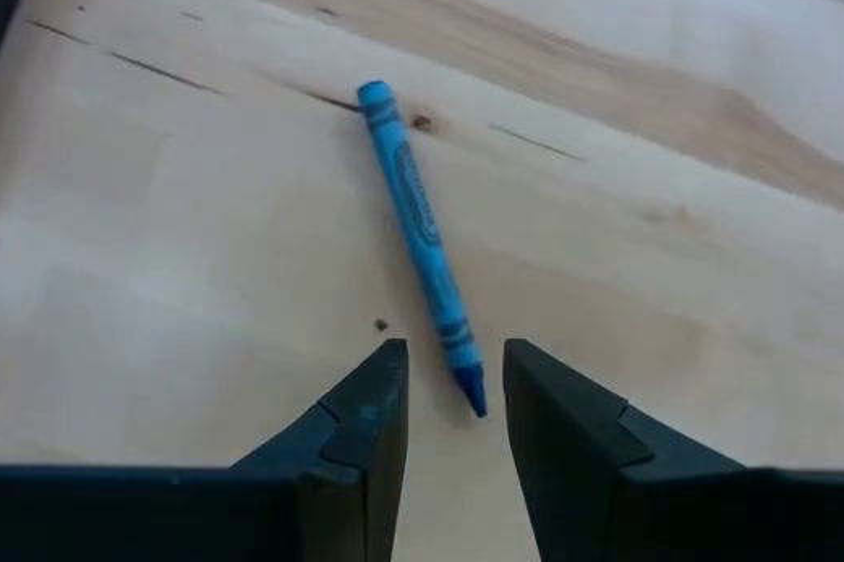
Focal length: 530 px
teleop check: sideways distance from claw to the blue crayon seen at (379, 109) (m)? left 0.019 m
Question for the scene: gripper goes 0.027 m ahead in its facing direction — is the blue crayon still beyond it? Return a boolean. true
